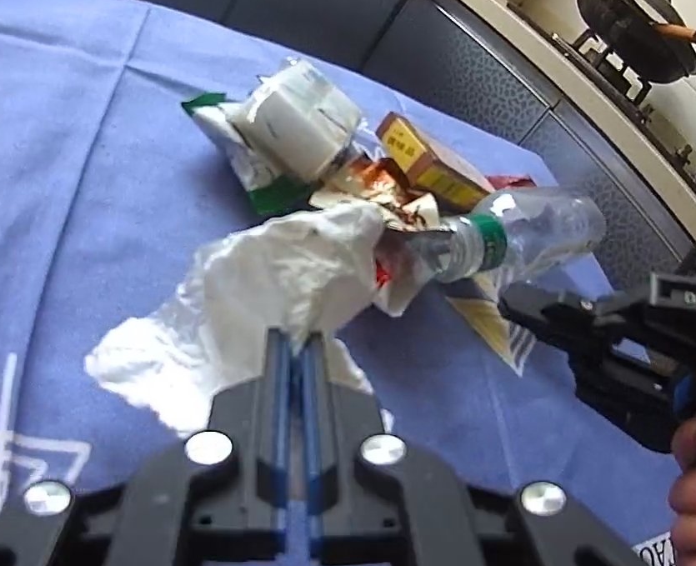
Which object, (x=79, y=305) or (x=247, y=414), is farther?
(x=79, y=305)

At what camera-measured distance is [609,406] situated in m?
0.25

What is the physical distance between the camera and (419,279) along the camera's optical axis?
0.28 metres

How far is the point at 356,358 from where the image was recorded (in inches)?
10.57

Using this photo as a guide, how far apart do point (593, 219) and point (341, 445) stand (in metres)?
0.39

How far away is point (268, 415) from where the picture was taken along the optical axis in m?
0.09

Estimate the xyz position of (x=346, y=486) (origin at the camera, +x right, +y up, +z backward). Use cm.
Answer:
(0.0, -3.3, -7.8)

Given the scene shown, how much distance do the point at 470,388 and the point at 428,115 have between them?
310 millimetres

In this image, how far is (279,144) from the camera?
0.27m

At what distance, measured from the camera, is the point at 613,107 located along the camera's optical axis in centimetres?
70.5

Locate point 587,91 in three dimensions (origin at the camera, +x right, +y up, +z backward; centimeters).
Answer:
(39.2, 29.4, -72.2)

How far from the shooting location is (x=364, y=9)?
0.88m

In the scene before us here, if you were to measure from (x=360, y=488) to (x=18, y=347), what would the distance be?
15.6cm

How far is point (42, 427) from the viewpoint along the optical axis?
0.16m

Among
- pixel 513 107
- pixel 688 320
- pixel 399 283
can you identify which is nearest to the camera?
pixel 688 320

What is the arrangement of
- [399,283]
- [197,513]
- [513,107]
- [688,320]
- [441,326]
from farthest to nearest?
[513,107] > [441,326] > [399,283] > [688,320] > [197,513]

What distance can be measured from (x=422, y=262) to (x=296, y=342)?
17.2 centimetres

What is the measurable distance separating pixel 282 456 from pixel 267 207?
0.675ft

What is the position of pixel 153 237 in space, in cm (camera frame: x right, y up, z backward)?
(-9.5, 2.1, -23.9)

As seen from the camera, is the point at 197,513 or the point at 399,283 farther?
the point at 399,283

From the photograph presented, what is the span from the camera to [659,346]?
0.20m

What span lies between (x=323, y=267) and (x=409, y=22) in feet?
3.14

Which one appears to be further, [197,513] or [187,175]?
[187,175]
